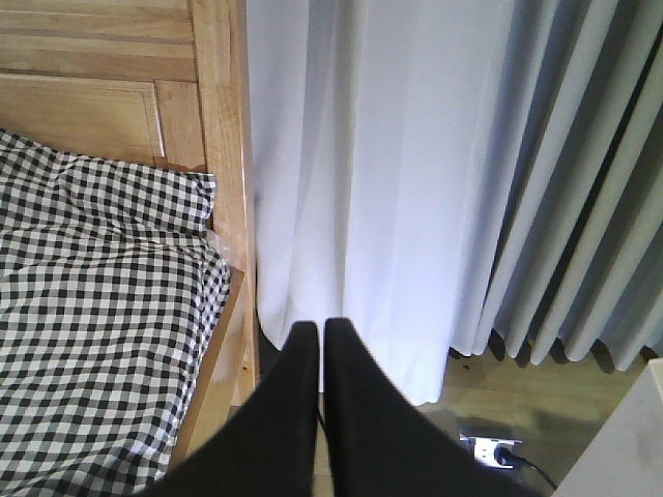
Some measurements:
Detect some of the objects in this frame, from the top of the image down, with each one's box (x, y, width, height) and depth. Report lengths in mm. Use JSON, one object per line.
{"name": "wooden bed frame", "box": [0, 0, 258, 467], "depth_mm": 773}
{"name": "white curtain", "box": [248, 0, 415, 403], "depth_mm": 914}
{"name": "white curtain", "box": [459, 0, 204, 370], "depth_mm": 1109}
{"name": "black white checkered blanket", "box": [0, 129, 230, 367], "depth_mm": 681}

